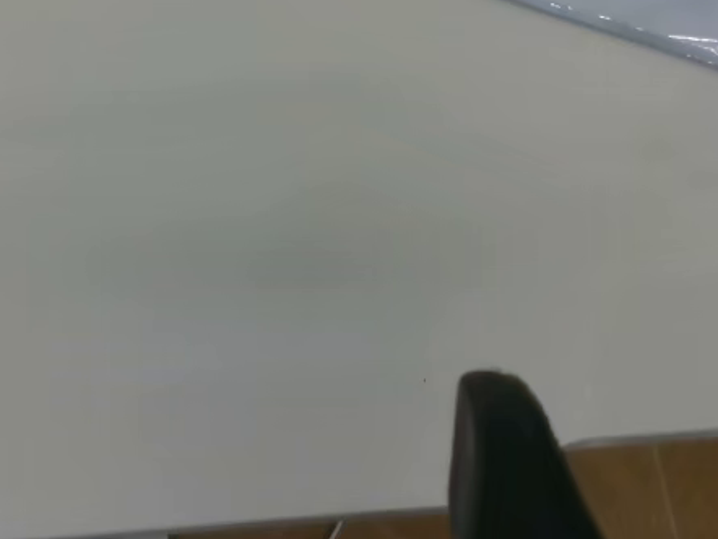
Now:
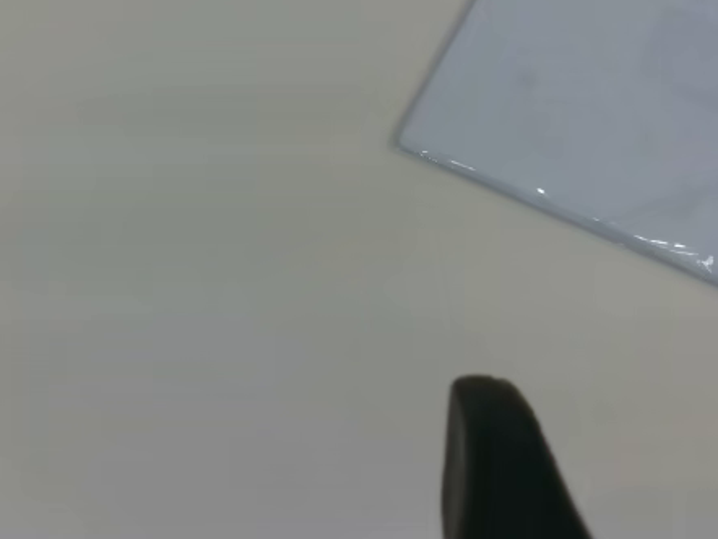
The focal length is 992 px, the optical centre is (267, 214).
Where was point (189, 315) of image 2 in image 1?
[187, 142]
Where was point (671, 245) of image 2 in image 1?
[684, 38]
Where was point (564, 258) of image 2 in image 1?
[576, 60]
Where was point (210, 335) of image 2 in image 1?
[210, 160]
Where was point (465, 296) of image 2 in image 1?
[473, 104]
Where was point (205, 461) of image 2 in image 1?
[212, 281]
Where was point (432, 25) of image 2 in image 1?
out of view
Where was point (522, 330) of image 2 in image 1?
[534, 133]
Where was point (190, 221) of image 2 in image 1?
[183, 51]
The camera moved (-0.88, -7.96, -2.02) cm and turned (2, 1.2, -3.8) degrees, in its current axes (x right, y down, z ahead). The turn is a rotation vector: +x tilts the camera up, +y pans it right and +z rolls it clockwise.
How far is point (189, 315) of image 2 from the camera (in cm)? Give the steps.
In image 1: (187, 142)
Lens distortion: small
Without the rotation = (187, 142) rotated by (-2, -1.2, 3.8) degrees = (170, 171)
Disparity in y = 171 − 315 = -144 px
Pixels from centre = 171 − 214 = -43 px
Depth = (focal length × move down − pixels from centre × move ahead) / disparity = (992 × (-7.96) − (-43) × (-2.02)) / (-144) = (-7896.32 − 86.86) / (-144) = -7983.18 / (-144) = 55.4 cm
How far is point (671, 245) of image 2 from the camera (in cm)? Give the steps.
In image 1: (684, 38)
Lens distortion: small
Without the rotation = (684, 38) rotated by (-2, -1.2, 3.8) degrees = (667, 102)
Disparity in y = 102 − 245 = -143 px
Pixels from centre = 102 − 214 = -112 px
Depth = (focal length × move down − pixels from centre × move ahead) / disparity = (992 × (-7.96) − (-112) × (-2.02)) / (-143) = (-7896.32 − 226.24) / (-143) = -8122.56 / (-143) = 56.8 cm
